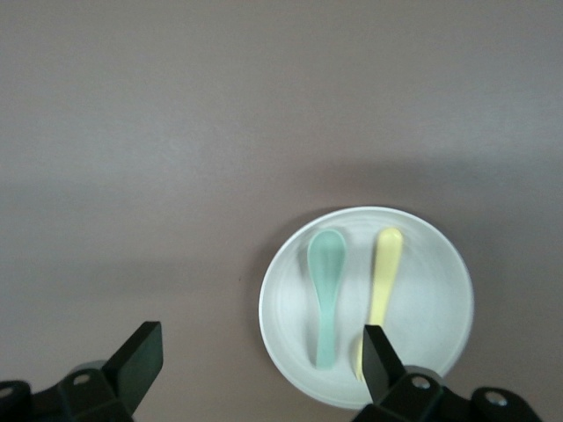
the spoon at (x=326, y=290) along-axis offset from the jaw tips: 0.163 m
lateral move to align with the spoon at (x=326, y=290): 0.051 m to the right
closest to fingertips between the fork at (x=386, y=277) and the plate at (x=440, y=290): the fork
